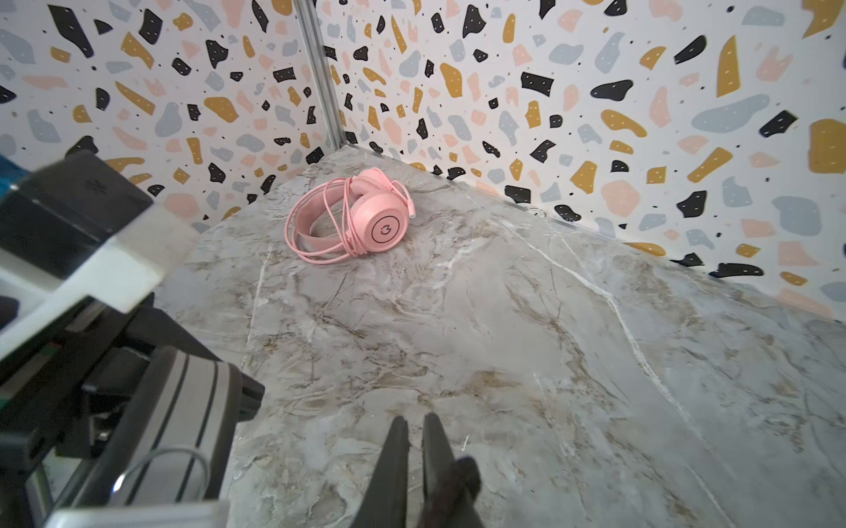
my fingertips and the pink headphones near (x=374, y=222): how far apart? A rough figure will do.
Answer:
16 in.
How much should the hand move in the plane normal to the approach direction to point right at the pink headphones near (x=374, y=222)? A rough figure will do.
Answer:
2 in left and 3 in down.
